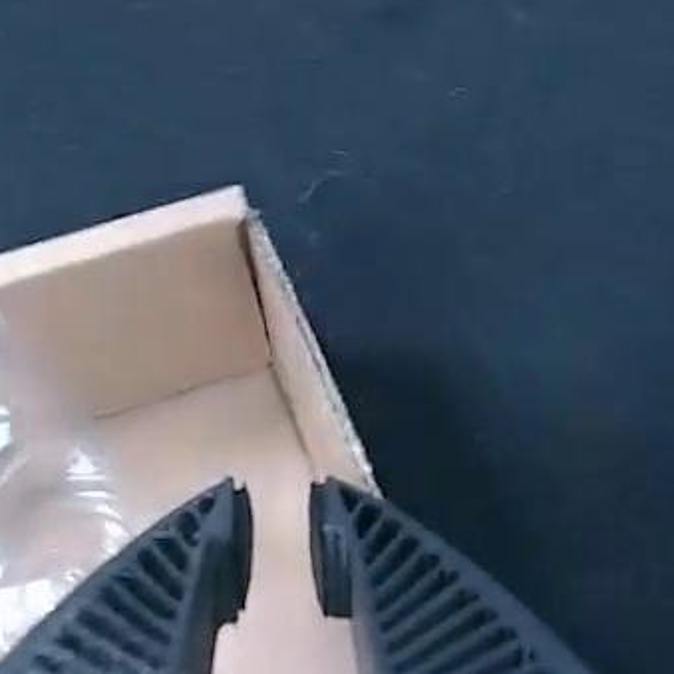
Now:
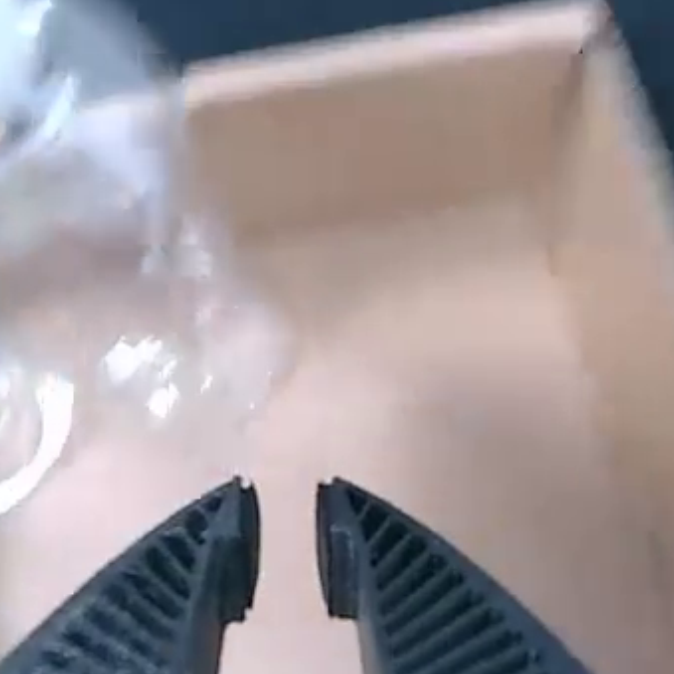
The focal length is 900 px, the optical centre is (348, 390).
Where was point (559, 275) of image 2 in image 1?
[300, 453]
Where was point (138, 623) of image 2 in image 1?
on the gripper
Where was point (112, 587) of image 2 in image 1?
on the gripper
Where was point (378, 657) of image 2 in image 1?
on the gripper
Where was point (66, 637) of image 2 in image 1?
on the gripper
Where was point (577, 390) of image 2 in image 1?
hidden
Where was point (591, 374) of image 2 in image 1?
hidden
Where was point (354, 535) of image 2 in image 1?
on the gripper
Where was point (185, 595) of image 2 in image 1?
on the gripper
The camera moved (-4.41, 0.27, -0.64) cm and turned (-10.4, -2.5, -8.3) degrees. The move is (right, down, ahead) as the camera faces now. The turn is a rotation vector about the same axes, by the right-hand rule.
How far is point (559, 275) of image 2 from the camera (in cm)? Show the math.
Match in image 1: (300, 453)
Lens distortion: small
With the camera's turn undone = (300, 453) rotated by (10.4, 2.5, 8.3) degrees = (342, 285)
Disparity in x = 342 − 559 = -217 px
Pixels from centre = 342 − 348 = -6 px
Depth = (focal length × move right − pixels from centre × move ahead) / disparity = (900 × (-4.41) − (-6) × (-0.64)) / (-217) = (-3969 − 3.84) / (-217) = -3972.84 / (-217) = 18.3 cm
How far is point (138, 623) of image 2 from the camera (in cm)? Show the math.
Match in image 1: it moves with the camera, so can't triangulate
Depth ≈ 10.0 cm
